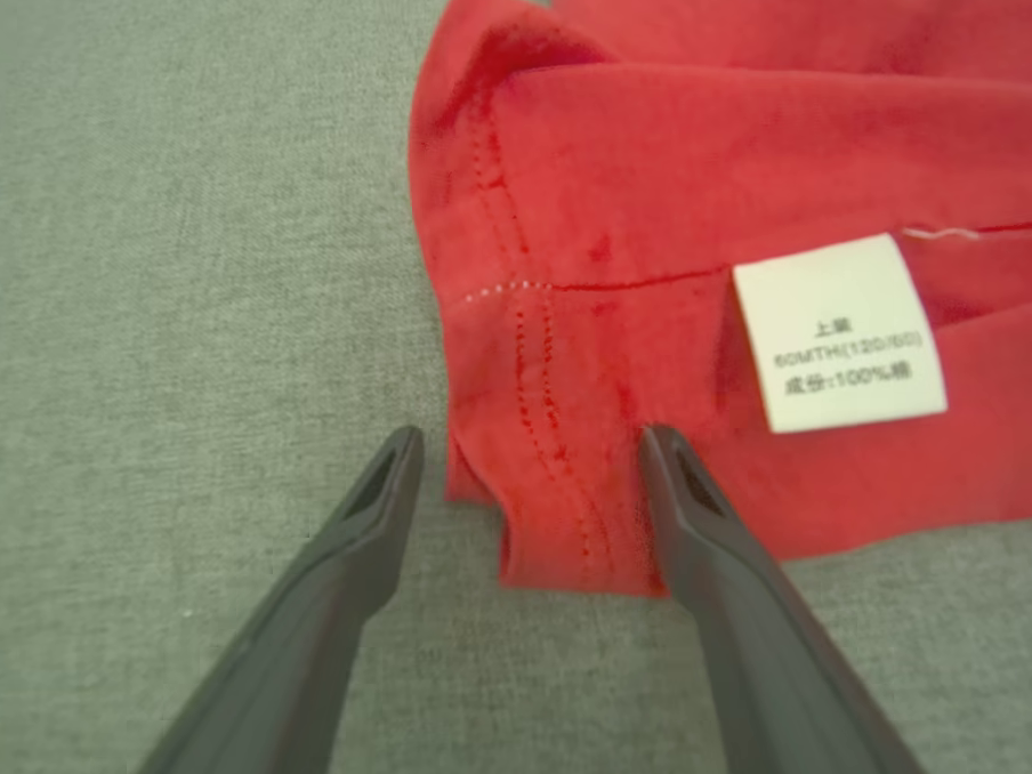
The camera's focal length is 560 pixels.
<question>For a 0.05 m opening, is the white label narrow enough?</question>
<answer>Yes.</answer>
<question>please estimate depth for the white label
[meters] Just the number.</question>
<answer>0.082</answer>
